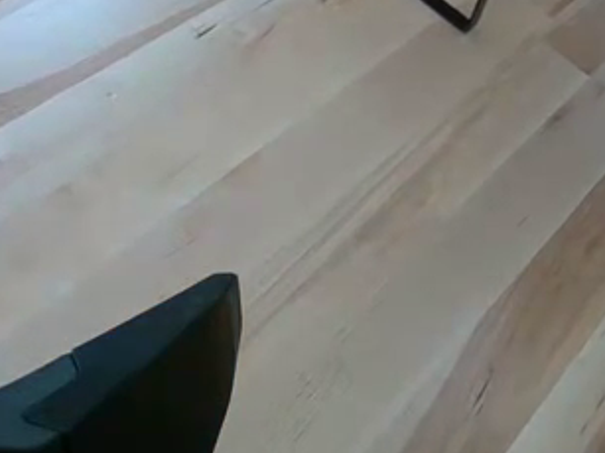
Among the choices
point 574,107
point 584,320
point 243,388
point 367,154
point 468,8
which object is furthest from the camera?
point 468,8

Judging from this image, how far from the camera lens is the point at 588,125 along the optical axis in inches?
13.68

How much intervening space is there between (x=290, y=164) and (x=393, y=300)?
0.281 feet

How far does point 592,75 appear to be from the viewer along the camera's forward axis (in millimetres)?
365

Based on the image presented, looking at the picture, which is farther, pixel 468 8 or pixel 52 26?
pixel 468 8

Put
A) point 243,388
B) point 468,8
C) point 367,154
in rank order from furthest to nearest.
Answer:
1. point 468,8
2. point 367,154
3. point 243,388

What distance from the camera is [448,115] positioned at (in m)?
0.34

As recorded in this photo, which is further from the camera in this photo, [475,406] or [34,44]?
[34,44]

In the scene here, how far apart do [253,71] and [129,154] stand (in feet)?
0.26

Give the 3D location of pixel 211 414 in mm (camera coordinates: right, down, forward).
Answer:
(-13, 28, 98)

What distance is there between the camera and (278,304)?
0.29m

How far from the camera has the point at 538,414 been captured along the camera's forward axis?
271 millimetres

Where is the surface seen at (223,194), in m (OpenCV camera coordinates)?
(-0.036, -0.016, 0.311)

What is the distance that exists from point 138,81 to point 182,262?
10.4 cm

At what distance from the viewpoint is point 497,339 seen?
28.6 centimetres

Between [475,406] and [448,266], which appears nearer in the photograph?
[475,406]

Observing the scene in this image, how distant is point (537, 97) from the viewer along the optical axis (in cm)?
35.4

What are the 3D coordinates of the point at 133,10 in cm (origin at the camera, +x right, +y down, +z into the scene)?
(-9.1, -11.8, 35.8)

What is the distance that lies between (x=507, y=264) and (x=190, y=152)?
0.16 metres

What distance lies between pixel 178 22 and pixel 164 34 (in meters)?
0.01

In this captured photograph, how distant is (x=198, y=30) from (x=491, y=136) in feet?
0.56

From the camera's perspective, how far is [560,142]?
0.34 meters

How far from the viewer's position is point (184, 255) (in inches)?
11.65
